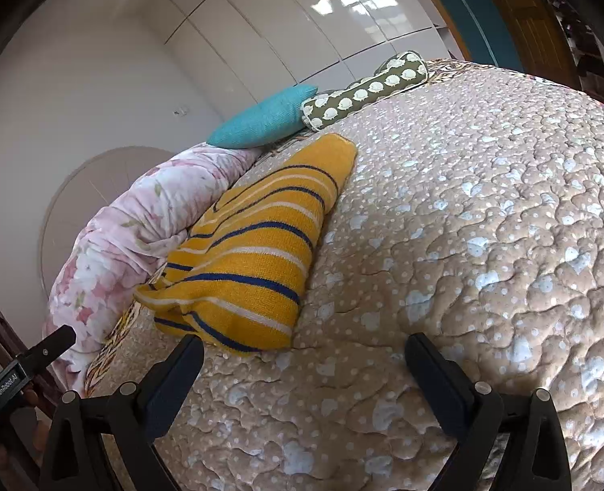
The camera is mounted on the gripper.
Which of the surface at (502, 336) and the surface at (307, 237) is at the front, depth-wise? The surface at (502, 336)
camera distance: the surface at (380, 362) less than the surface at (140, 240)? Yes
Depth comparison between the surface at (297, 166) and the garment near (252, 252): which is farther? The surface at (297, 166)
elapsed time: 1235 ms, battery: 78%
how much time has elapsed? 1235 ms have elapsed.
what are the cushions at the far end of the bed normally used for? they're normally used for resting your head or body on comfortably.
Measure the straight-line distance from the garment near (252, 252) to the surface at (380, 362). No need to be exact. Around 4 inches
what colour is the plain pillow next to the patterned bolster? it's turquoise blue.
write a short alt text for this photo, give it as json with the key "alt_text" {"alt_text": "a striped knitted item lying on a quilted bed near some pillows, with black gripper fingers in the foreground"}
